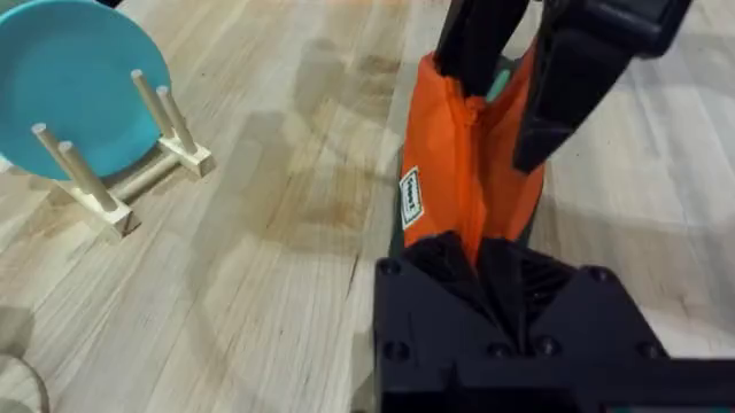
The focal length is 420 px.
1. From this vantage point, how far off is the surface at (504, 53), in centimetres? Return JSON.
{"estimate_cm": 42.3}
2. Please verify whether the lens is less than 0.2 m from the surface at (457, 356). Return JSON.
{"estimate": true}
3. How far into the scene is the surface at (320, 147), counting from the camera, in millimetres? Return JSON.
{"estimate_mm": 336}
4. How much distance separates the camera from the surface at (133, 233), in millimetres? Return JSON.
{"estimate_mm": 284}
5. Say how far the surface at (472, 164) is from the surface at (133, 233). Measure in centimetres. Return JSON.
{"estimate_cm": 22.6}
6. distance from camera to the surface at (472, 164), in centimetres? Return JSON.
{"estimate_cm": 21.3}
